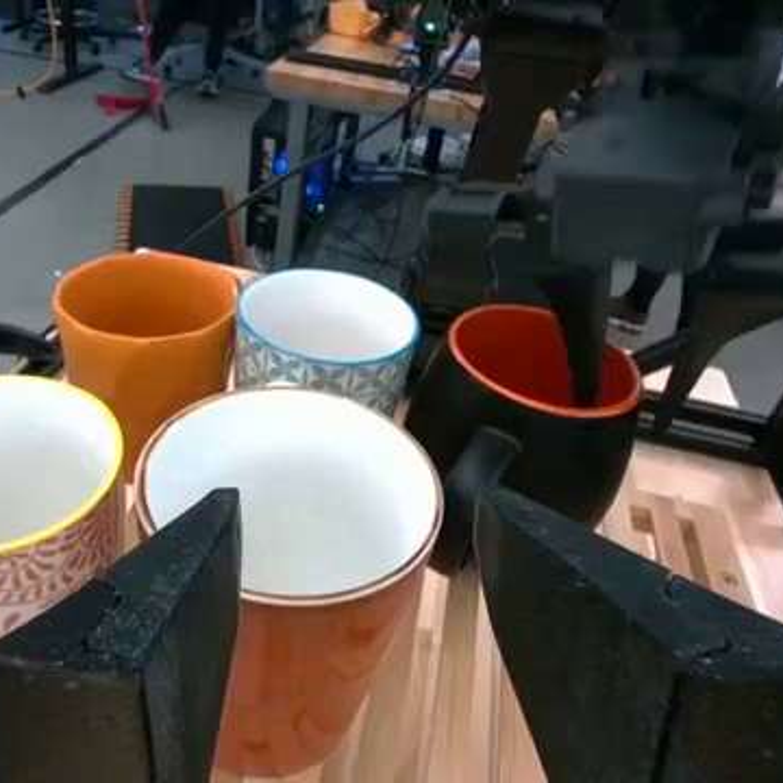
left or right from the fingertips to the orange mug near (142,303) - left
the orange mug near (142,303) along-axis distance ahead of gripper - 278 millimeters
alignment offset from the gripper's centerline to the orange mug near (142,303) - left: 94 millimeters, then down: 26 millimeters
